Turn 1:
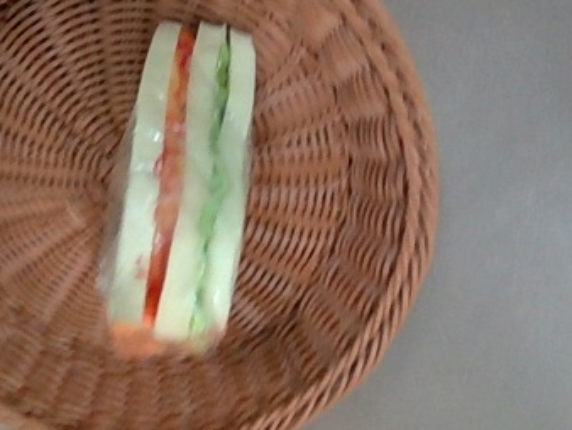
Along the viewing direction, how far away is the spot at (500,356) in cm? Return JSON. {"estimate_cm": 34.0}
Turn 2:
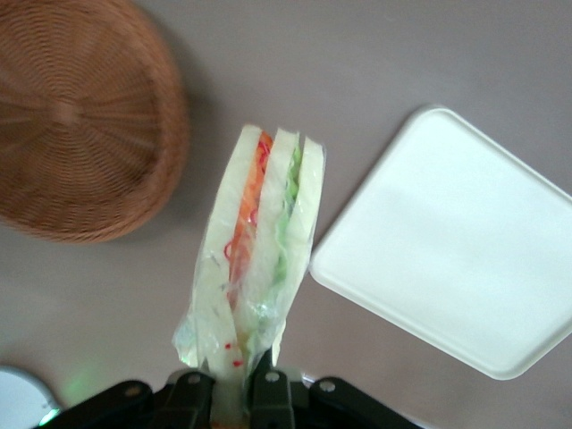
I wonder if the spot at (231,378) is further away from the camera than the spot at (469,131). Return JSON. {"estimate": false}
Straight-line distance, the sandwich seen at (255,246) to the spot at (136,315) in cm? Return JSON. {"estimate_cm": 40.2}
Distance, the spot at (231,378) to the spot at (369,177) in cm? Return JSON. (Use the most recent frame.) {"estimate_cm": 30.6}
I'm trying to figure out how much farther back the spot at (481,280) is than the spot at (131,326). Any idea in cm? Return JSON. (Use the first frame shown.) {"estimate_cm": 4.5}
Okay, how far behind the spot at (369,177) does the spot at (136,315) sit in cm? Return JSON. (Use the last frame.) {"estimate_cm": 7.9}
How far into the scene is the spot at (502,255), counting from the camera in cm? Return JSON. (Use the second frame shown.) {"estimate_cm": 41.4}
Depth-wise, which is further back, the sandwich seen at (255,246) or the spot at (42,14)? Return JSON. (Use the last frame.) {"estimate": "spot at (42,14)"}
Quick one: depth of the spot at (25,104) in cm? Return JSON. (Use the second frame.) {"estimate_cm": 37.0}
